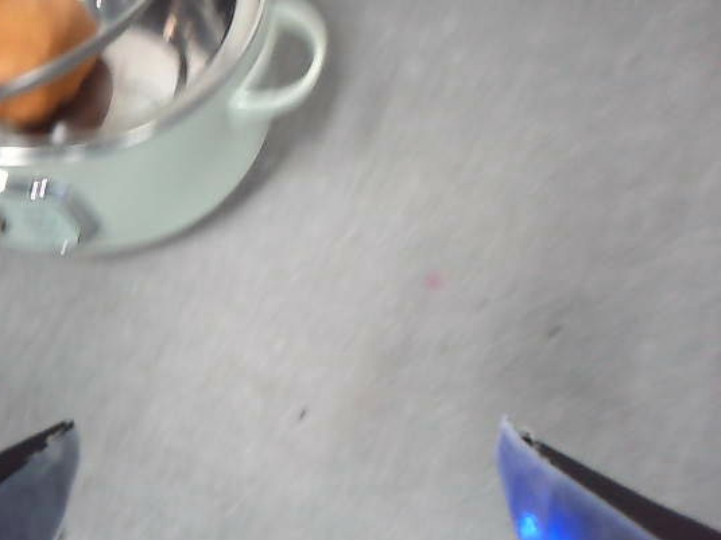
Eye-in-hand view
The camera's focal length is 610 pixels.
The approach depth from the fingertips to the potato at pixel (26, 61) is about 246 mm.
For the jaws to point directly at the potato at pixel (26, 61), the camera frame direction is up.
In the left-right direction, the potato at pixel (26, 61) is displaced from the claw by 148 mm left.
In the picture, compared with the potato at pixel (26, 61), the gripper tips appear lower.
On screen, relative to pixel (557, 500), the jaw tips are higher.
